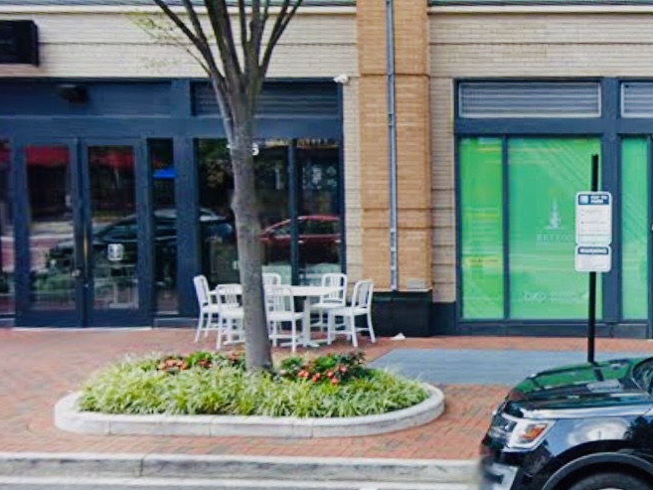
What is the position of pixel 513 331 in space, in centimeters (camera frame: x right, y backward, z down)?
(273, -1332, 127)

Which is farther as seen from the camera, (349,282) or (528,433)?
(349,282)

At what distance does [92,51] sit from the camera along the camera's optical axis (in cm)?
1460

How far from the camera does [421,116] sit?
43.1 ft

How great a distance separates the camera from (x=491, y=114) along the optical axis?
43.4 ft

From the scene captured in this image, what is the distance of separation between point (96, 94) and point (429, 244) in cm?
557

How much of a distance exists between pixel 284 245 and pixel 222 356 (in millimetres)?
3967

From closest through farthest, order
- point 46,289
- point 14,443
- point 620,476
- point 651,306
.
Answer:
point 620,476
point 14,443
point 651,306
point 46,289

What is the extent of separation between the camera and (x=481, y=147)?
43.7ft

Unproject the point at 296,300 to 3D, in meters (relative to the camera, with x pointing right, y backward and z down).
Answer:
(-0.37, -14.02, 0.81)

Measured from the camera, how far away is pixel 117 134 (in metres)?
14.7

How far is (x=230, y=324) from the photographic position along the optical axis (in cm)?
1293

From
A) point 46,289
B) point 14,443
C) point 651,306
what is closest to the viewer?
point 14,443

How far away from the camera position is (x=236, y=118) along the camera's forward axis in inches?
378

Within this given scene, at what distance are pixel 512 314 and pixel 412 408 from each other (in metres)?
4.94

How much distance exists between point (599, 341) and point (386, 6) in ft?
18.5

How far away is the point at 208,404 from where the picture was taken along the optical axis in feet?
29.5

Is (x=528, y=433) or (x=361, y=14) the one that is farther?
(x=361, y=14)

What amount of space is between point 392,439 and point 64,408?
3211 mm

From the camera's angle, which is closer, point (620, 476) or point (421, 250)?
point (620, 476)

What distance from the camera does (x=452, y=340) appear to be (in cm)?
1308

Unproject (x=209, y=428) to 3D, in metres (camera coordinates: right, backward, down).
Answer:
(-0.99, -8.75, 1.64)

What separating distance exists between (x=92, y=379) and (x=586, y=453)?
5980 mm
